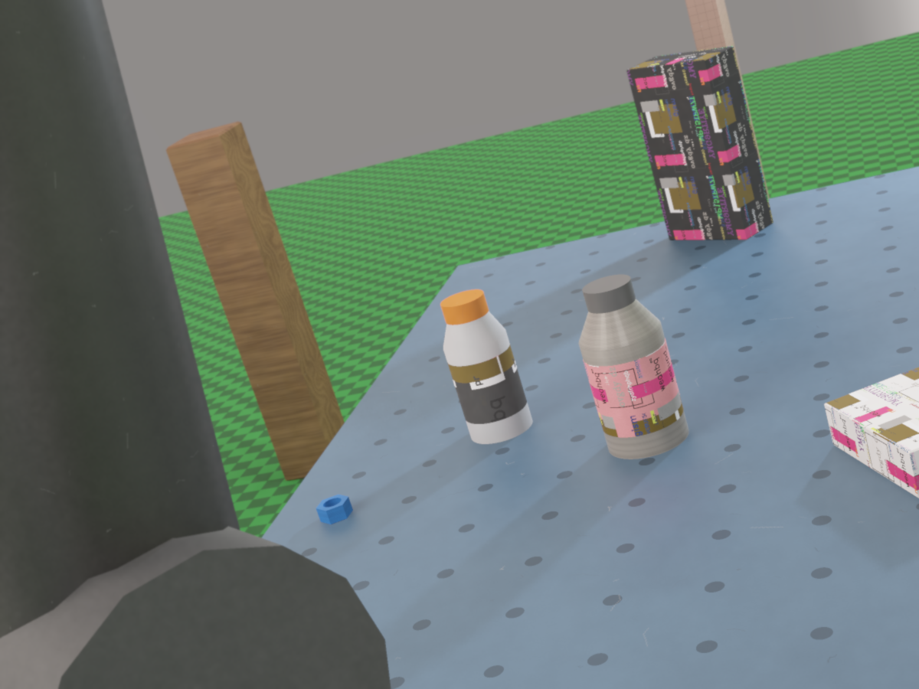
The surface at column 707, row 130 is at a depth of 118.7 centimeters.
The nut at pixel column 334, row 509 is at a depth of 89.5 centimeters.
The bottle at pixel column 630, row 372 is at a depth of 83.7 centimeters.
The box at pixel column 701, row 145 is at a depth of 119.8 centimeters.
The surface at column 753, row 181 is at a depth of 120.9 centimeters.
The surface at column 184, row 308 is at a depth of 433.8 centimeters.
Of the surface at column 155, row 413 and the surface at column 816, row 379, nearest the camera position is the surface at column 155, row 413.
